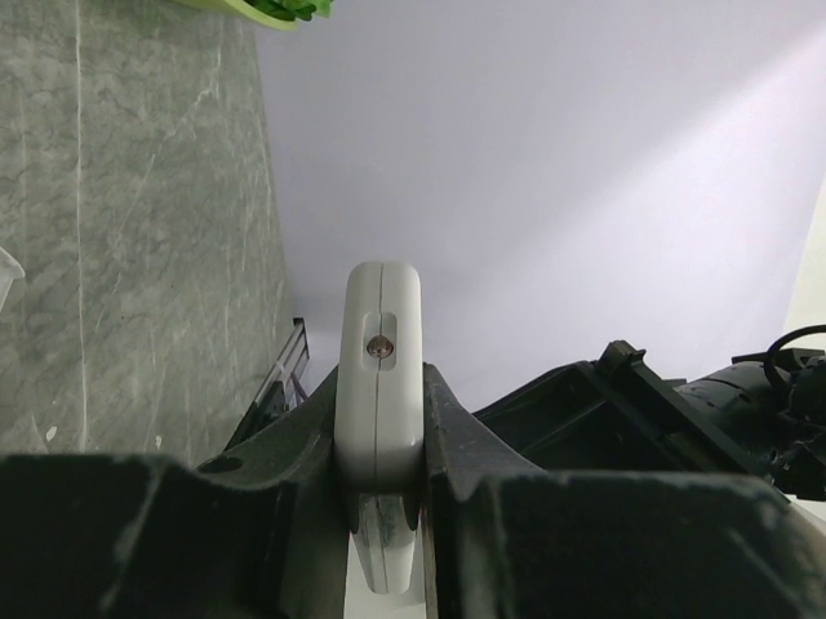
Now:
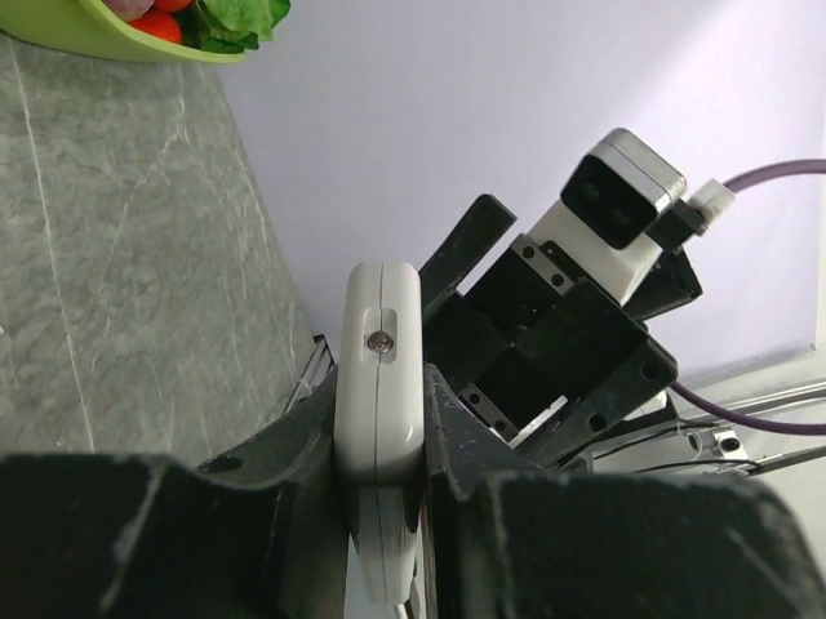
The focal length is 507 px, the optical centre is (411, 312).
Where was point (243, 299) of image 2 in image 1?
[240, 272]
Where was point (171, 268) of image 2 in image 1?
[183, 230]
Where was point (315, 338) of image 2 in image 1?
[295, 320]
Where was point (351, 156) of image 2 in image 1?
[371, 147]
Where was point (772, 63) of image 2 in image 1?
[780, 151]
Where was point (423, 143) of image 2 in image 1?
[445, 151]
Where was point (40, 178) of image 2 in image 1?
[80, 113]
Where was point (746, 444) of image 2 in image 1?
hidden
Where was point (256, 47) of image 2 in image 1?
[308, 18]
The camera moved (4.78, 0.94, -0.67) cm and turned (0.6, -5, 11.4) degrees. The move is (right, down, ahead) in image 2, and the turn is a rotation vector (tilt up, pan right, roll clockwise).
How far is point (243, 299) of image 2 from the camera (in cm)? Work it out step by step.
Match in image 1: (240, 272)
Lens distortion: small
Without the rotation = (240, 272) rotated by (-0.6, 5, -11.4) degrees = (284, 308)
Shift in x = 284 - 243 = 41 px
Pixels from centre = 284 - 411 = -127 px
Depth = (focal length * move right - pixels from centre * move ahead) / shift = (507 * 4.78 - (-127) * (-0.67)) / 41 = (2423.46 - 85.09) / 41 = 2338.37 / 41 = 57.0 cm
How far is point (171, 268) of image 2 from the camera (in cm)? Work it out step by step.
Match in image 1: (183, 230)
Lens distortion: small
Without the rotation = (183, 230) rotated by (-0.6, 5, -11.4) degrees = (224, 279)
Shift in x = 224 - 171 = 53 px
Pixels from centre = 224 - 411 = -187 px
Depth = (focal length * move right - pixels from centre * move ahead) / shift = (507 * 4.78 - (-187) * (-0.67)) / 53 = (2423.46 - 125.29) / 53 = 2298.17 / 53 = 43.4 cm
